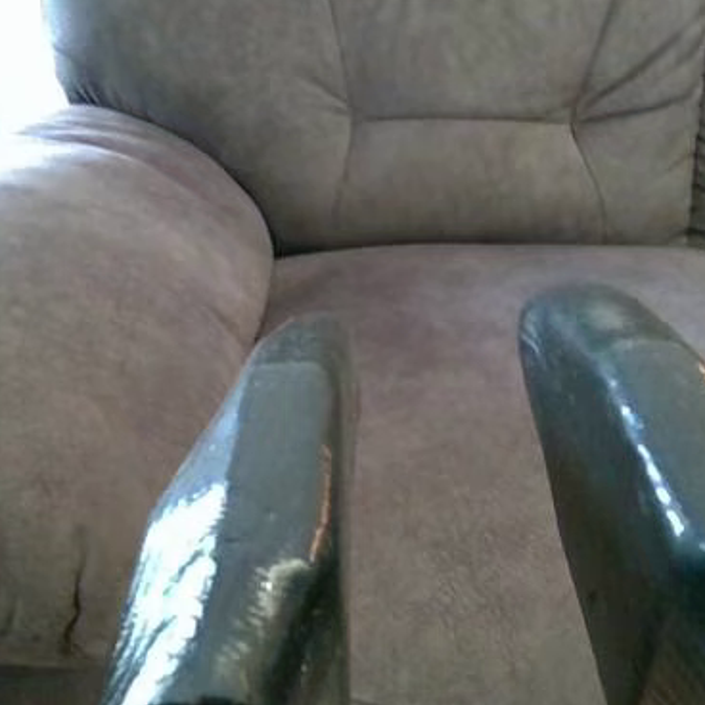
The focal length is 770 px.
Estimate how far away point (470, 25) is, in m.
0.756
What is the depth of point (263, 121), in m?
0.741
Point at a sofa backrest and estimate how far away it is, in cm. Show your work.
Location: (410, 66)
Endpoints: (60, 71), (702, 71)
Span in pixels = 702 - 60 = 642 px
Real span ~ 66.4 cm
Distance from the camera = focal length * real span / span in pixels = 770 * 66.4 / 642 = 79.6 cm
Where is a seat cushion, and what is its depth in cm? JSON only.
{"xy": [477, 702], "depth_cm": 35.6}
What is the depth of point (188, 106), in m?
0.738
